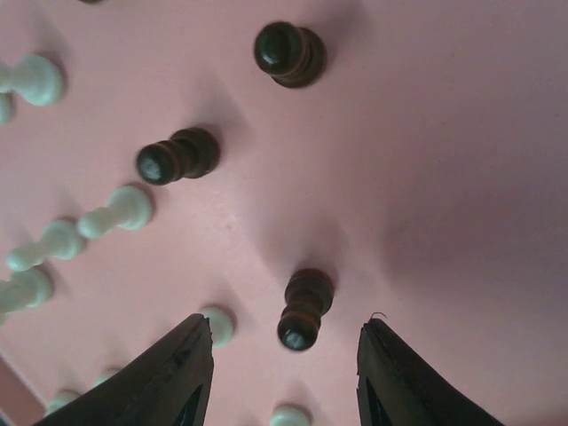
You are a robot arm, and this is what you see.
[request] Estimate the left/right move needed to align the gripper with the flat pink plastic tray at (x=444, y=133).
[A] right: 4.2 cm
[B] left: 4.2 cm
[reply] [A] right: 4.2 cm
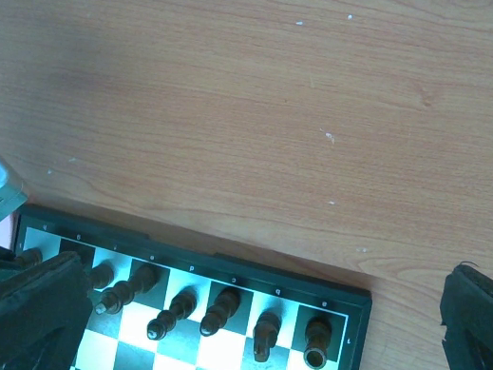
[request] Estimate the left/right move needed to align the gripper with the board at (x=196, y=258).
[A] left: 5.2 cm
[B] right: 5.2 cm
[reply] [A] left: 5.2 cm
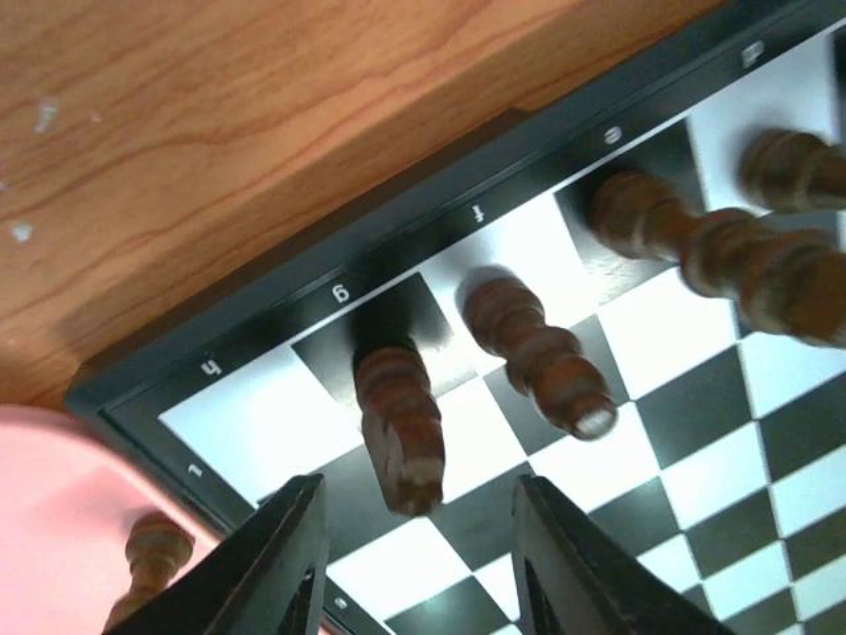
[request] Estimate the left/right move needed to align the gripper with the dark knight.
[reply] Left: 0.4 cm
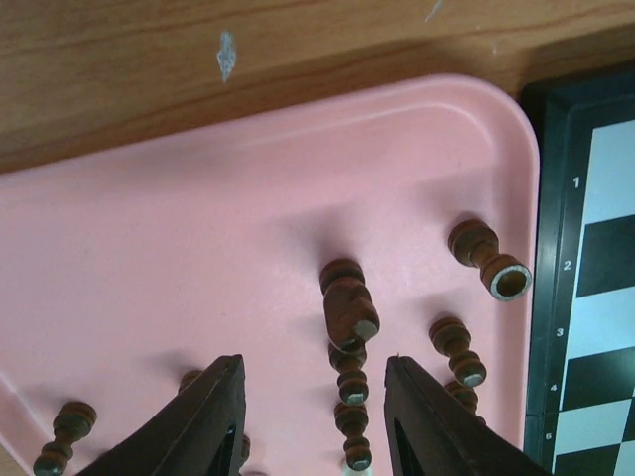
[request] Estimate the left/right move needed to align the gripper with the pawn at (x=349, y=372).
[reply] Right: 1.3 cm
